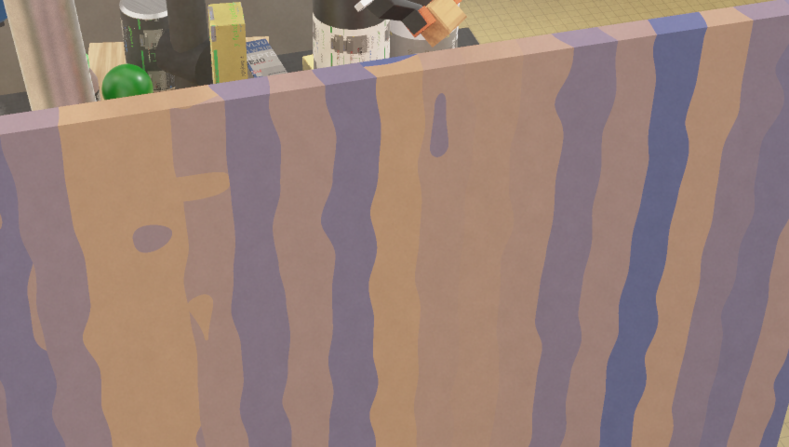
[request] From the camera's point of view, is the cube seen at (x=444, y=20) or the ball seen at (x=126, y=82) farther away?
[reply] the ball
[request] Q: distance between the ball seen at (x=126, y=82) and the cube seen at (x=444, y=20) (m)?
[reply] 0.58 metres
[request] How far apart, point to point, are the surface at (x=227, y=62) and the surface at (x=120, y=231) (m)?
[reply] 0.62 metres
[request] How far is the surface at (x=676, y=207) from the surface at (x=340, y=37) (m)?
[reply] 0.62 metres
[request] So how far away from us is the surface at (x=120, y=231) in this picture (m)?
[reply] 0.91 metres
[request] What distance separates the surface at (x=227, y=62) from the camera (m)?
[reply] 1.51 metres
